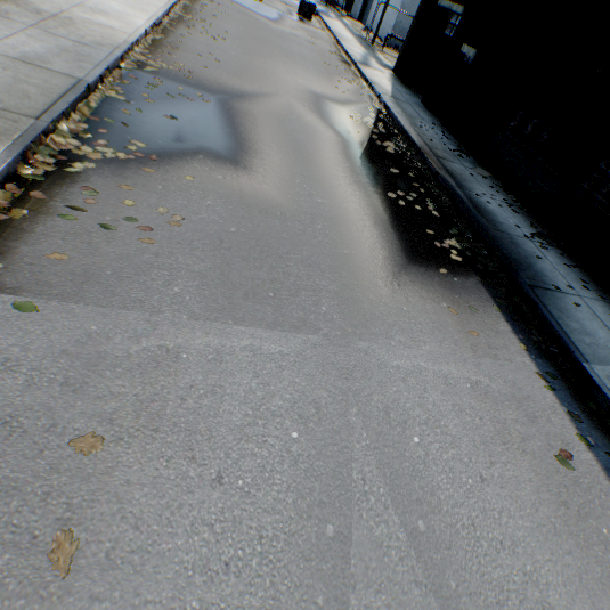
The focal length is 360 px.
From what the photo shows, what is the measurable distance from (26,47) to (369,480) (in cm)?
876

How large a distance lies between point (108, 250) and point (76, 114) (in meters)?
3.23

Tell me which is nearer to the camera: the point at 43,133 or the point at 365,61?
the point at 43,133

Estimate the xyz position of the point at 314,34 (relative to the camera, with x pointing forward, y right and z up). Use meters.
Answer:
(20.78, 0.57, 14.85)

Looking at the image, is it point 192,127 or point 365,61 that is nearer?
point 192,127

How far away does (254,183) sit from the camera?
20.6ft

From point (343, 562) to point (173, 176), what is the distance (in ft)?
17.5

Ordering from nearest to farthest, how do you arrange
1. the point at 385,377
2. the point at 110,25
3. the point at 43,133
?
the point at 385,377, the point at 43,133, the point at 110,25

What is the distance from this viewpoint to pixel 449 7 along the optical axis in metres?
14.8

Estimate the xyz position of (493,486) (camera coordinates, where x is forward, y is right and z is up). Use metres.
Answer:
(3.40, 1.84, -1.77)

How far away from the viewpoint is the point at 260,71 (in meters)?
11.5

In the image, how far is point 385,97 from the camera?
14109 millimetres

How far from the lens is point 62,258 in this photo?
150 inches

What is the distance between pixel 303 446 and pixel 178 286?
217 centimetres

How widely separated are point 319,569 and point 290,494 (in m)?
0.54

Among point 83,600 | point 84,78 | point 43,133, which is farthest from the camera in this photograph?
point 84,78

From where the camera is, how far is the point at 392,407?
12.2ft

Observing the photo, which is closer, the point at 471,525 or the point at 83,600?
the point at 83,600

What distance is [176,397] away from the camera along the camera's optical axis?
3.11 metres

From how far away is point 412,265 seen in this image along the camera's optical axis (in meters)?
5.99

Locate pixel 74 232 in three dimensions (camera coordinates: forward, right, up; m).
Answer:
(4.15, -2.50, 0.79)

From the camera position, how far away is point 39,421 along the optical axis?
268cm

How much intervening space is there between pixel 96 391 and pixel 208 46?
12.2m
